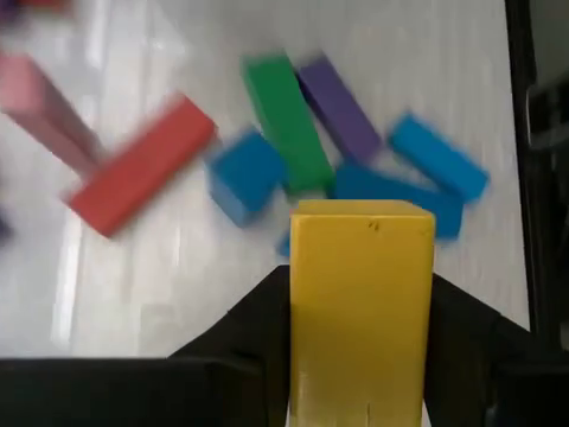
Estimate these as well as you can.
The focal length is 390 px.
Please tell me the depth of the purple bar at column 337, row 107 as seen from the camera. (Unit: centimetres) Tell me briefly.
That's 25.1 cm.
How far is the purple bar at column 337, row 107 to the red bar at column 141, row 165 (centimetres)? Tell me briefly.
They're about 12.6 cm apart.
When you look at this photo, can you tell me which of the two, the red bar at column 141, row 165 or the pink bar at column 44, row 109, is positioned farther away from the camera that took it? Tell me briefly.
I'd go with the red bar.
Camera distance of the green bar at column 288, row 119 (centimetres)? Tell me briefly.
The camera is 24.1 cm from the green bar at column 288, row 119.
